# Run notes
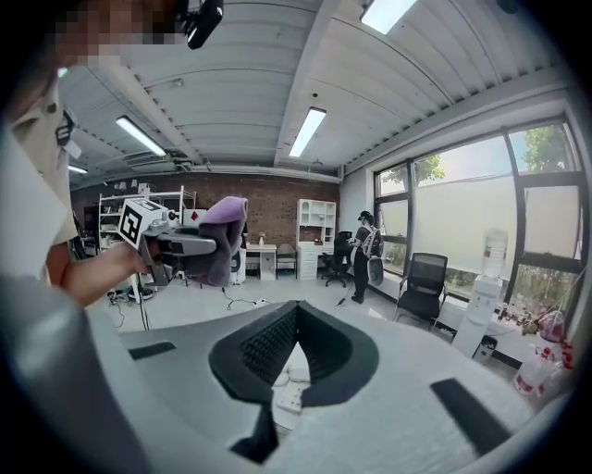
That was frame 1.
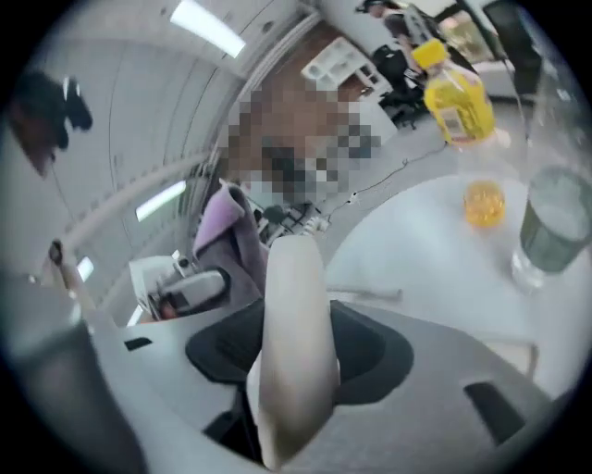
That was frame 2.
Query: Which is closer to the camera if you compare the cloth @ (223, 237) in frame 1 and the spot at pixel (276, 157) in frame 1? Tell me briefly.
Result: The nearer one is the cloth @ (223, 237) in frame 1.
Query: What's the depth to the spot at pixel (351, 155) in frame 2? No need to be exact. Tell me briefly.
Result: Estimated at 2.5 m.
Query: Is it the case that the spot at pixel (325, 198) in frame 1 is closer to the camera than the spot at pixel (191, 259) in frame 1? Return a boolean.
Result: false
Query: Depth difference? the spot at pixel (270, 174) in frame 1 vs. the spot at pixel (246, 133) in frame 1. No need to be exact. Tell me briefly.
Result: Around 1.1 m deeper.
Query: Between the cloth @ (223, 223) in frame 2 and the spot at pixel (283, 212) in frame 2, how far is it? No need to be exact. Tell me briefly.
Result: It's about 2.6 m.
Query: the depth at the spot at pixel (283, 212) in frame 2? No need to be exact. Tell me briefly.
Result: Approximately 2.6 m.
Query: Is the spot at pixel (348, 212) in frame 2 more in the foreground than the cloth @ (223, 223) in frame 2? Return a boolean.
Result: false
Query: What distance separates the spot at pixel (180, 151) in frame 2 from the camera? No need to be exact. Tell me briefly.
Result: 2.0 m from the camera.
